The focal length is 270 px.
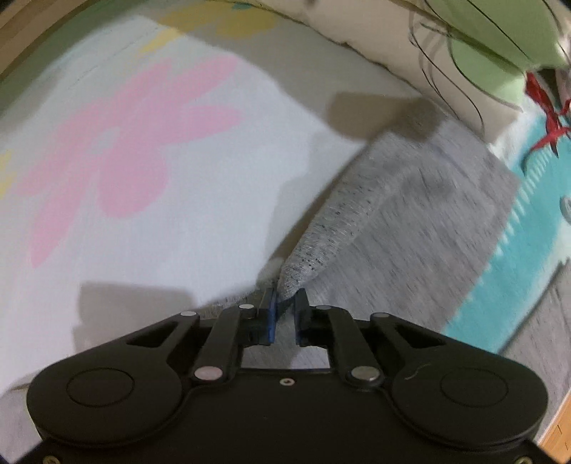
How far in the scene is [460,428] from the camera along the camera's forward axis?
35mm

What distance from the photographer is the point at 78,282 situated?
6.42 inches

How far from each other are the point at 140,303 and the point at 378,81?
0.29 meters

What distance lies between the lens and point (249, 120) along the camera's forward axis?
0.680 feet

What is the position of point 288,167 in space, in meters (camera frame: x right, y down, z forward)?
(-0.001, -0.056, 0.192)

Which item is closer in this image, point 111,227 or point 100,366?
point 100,366

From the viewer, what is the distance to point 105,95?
23.2cm

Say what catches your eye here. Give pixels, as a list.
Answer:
- pants (410,221)
- green cushion (500,32)
- teal rug (506,257)

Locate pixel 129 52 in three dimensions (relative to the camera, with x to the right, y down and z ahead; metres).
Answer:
(-0.233, -0.277, 0.264)

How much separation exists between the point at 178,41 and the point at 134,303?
1.091 feet

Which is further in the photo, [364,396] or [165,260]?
[165,260]

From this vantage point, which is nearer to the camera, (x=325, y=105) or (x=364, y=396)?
(x=364, y=396)

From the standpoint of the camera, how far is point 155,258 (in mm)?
170

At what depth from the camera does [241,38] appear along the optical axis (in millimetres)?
255

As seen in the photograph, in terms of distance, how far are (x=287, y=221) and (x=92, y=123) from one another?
9.94 inches

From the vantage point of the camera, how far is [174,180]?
0.19 meters

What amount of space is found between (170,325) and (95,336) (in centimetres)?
12.9

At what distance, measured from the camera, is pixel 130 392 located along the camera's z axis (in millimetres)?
46
